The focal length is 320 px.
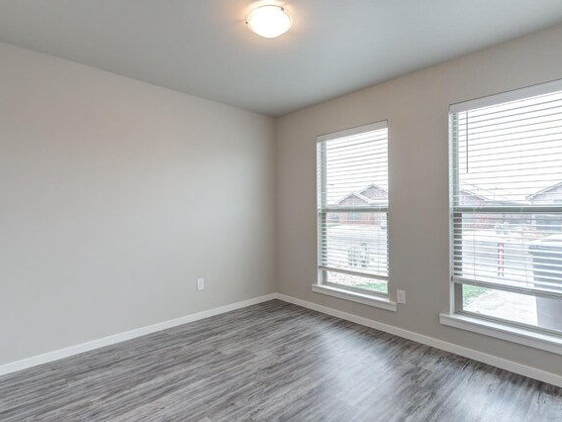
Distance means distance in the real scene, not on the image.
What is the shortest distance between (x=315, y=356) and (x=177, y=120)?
2.75 metres

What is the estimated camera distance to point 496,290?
2670mm

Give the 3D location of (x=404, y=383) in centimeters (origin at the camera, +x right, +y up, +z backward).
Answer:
(88, -124, -229)

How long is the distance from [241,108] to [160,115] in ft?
3.63

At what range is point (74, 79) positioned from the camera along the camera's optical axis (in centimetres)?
273

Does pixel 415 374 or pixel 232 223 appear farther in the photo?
pixel 232 223

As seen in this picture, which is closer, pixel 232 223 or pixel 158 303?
pixel 158 303

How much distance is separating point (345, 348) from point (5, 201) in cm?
306

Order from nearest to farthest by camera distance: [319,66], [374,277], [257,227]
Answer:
[319,66]
[374,277]
[257,227]

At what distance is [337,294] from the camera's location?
3.72m

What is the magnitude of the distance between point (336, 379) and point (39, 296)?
247cm

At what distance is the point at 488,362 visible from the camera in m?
2.57

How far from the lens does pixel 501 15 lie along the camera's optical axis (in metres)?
2.15

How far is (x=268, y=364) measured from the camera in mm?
2586

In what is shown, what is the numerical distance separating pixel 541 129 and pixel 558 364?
1.68m

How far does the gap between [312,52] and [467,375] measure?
110 inches

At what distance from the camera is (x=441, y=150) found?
2852mm

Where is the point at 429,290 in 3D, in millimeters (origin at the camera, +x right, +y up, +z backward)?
(1373, -736, -2956)

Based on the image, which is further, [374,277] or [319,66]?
[374,277]

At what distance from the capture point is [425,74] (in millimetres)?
2945

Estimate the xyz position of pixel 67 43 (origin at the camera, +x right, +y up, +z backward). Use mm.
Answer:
(-1661, 1305, -2426)

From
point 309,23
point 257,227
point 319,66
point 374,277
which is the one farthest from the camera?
point 257,227

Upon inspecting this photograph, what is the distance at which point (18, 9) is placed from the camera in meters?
2.02
